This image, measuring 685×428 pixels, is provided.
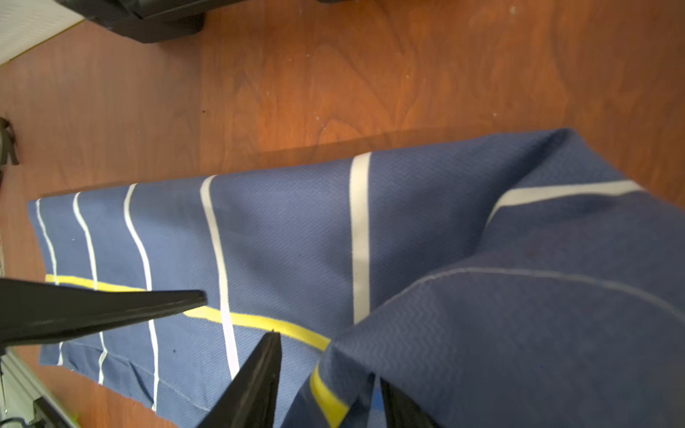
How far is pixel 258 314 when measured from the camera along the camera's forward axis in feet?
0.518

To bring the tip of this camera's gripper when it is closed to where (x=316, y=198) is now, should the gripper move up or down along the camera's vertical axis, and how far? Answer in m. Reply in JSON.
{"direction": "up", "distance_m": 0.057}

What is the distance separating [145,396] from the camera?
0.225 meters

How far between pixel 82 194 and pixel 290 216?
24.8cm

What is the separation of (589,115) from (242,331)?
0.685 ft

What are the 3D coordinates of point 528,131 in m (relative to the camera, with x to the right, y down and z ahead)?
(0.081, -0.031, 0.099)

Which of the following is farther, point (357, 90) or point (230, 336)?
point (230, 336)

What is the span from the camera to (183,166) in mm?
189

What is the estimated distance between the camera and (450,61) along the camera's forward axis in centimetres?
10.8

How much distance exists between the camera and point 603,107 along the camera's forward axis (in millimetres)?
90

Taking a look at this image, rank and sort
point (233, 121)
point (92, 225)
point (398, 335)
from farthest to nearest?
point (92, 225)
point (233, 121)
point (398, 335)

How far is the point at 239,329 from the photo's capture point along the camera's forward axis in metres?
0.165

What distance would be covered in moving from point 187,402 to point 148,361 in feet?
0.174

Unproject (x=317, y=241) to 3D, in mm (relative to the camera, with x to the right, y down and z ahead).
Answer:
(-9, 16, 133)

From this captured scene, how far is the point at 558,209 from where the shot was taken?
0.084 meters

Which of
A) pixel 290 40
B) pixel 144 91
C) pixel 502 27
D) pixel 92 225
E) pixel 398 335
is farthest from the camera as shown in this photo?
pixel 92 225

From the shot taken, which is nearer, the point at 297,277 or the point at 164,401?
the point at 297,277

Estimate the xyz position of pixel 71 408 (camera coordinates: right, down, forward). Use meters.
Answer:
(-0.363, 0.256, 0.332)

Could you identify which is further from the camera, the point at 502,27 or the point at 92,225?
the point at 92,225

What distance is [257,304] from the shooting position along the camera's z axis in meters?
0.157

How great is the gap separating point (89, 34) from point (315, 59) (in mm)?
251

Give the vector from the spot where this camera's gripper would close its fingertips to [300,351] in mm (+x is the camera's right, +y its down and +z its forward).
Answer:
(-21, 30, 52)

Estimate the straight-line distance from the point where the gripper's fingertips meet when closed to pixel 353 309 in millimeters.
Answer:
36

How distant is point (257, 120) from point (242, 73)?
3.1cm

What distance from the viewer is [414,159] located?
10.9 cm

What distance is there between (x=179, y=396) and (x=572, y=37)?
1.064ft

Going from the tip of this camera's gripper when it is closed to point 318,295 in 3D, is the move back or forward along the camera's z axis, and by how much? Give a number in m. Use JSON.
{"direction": "forward", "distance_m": 0.042}
